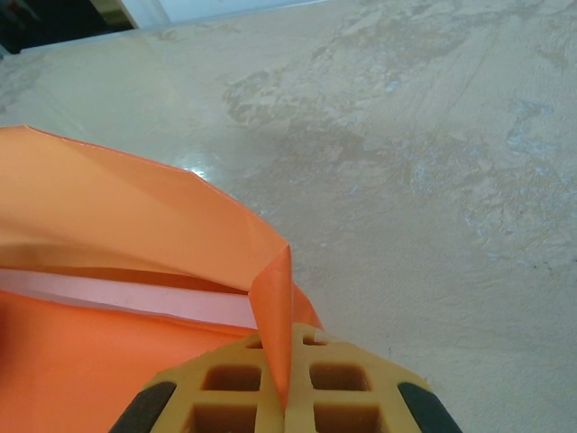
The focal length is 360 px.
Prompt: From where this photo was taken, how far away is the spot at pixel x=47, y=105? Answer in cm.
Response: Estimated at 48.2 centimeters.

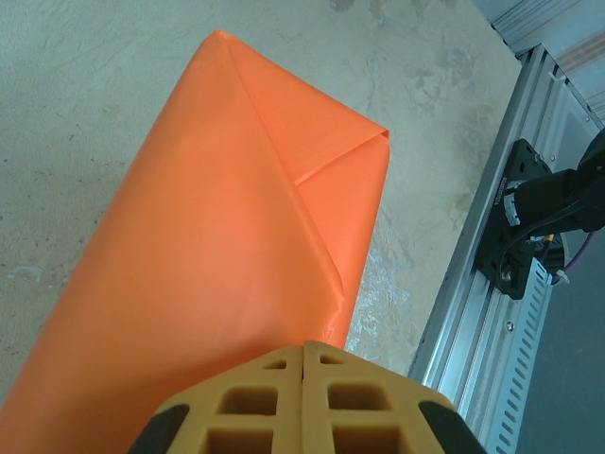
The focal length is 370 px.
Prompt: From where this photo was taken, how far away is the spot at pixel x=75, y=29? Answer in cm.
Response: Estimated at 23.3 centimeters.

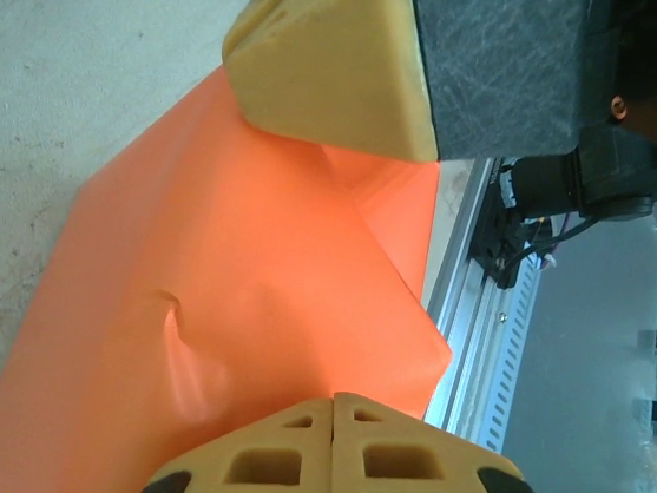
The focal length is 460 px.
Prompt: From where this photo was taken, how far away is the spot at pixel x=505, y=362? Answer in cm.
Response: Estimated at 43.1 centimeters.

